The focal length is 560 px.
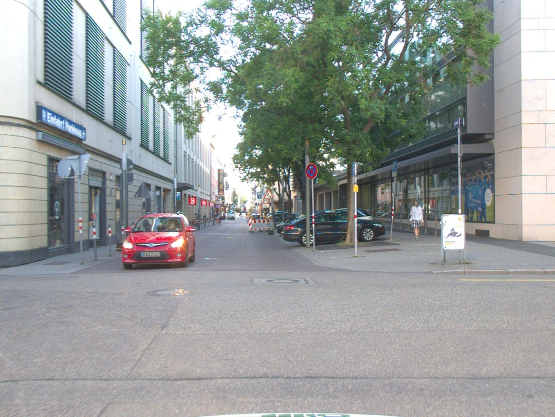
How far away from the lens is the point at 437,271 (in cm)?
1409

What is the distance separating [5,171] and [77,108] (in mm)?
6398

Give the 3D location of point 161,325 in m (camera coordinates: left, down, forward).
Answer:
(1.51, 1.45, 7.31)

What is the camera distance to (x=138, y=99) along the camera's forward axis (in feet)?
116

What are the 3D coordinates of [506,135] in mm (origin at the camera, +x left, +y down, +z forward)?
(-9183, -2773, 22437)

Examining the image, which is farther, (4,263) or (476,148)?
(476,148)

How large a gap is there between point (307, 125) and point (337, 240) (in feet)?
20.5

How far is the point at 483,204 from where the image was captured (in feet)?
81.2

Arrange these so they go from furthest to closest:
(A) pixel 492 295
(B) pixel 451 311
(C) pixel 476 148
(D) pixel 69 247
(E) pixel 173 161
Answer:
(E) pixel 173 161
(C) pixel 476 148
(D) pixel 69 247
(A) pixel 492 295
(B) pixel 451 311

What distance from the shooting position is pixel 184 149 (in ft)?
198

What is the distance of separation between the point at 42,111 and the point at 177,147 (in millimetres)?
40954

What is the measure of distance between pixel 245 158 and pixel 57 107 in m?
41.8

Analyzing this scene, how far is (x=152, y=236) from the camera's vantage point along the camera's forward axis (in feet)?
50.1

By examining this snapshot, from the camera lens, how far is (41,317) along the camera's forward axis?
8081 millimetres

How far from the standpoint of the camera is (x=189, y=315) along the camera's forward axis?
26.3 feet

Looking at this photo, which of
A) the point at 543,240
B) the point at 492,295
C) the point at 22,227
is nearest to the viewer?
the point at 492,295

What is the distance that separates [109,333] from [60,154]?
15242mm

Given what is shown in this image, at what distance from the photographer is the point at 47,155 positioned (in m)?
19.1

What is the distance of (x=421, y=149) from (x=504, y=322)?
2360 centimetres

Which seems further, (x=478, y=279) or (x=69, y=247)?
(x=69, y=247)

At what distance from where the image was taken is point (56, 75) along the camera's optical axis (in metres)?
20.3

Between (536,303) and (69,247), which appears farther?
(69,247)

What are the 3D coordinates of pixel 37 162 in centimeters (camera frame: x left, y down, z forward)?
(782, -142, 1826)
